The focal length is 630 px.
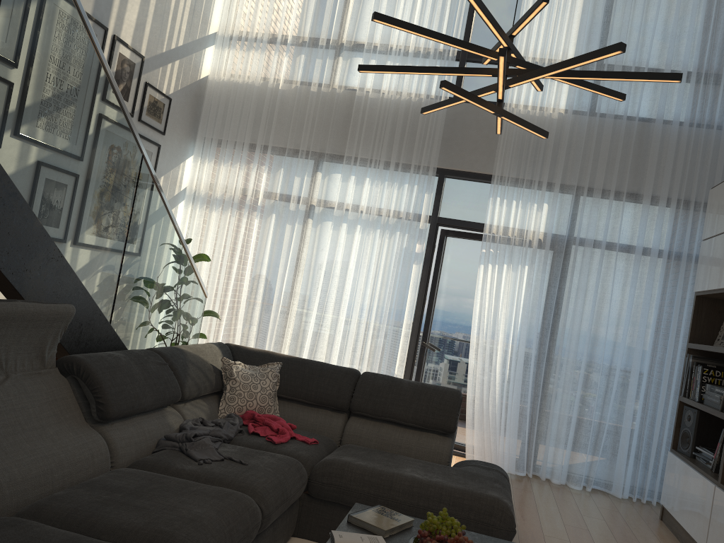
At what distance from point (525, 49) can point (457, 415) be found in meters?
3.30

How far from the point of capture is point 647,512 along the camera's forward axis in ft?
15.6

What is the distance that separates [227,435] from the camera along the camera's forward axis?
3114mm

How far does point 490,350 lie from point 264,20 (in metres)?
3.67

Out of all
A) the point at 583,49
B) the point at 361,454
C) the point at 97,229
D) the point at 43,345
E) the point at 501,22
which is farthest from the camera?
the point at 501,22

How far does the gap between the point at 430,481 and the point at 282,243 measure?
3.24 metres

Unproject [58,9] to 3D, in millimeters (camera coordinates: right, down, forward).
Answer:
(-1225, -1057, 2529)

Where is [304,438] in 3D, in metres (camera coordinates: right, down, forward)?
(-0.31, 0.91, 3.41)

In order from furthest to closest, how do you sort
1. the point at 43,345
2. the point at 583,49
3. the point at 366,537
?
the point at 583,49
the point at 43,345
the point at 366,537

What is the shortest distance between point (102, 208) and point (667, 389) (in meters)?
4.38

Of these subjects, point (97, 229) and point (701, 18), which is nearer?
point (97, 229)

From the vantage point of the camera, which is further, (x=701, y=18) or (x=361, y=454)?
(x=701, y=18)

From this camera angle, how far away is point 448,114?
18.5ft

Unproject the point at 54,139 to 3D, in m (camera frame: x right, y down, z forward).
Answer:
(-1.29, -0.55, 2.63)

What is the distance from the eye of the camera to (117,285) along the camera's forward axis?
323 cm

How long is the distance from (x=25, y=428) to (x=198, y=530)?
2.60 ft

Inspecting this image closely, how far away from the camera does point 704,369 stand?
4.30m

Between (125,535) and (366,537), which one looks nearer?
(125,535)

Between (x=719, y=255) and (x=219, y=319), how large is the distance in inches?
163

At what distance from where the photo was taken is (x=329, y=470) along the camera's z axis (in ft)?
10.0

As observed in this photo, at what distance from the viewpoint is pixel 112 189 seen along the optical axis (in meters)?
3.07

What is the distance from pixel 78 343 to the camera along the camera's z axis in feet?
9.64

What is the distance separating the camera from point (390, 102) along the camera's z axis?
571cm
